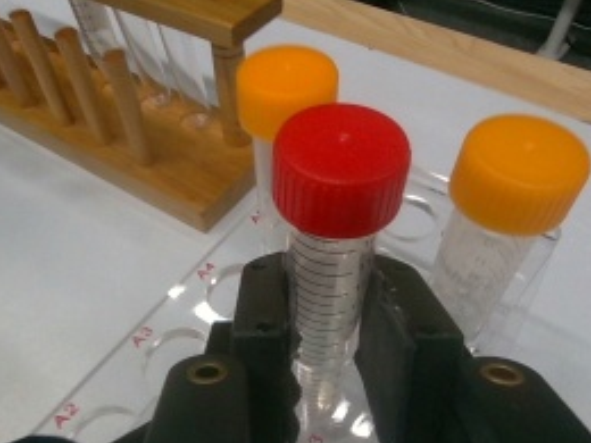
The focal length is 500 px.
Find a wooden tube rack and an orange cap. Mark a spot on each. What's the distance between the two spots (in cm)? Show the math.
Wooden tube rack: pixel (176, 162), depth: about 24.2 cm
Orange cap: pixel (519, 173), depth: about 7.9 cm
Offset in the image plane: about 9.6 cm
Depth offset = 24.2 - 7.9 = 16.3 cm
Distance = sqrt(offset in the image plane^2 + depth offset^2) = sqrt(9.6^2 + 16.3^2) = 18.9 cm
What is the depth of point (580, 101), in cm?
32.8
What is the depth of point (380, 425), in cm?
8.6
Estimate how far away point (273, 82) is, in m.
0.096
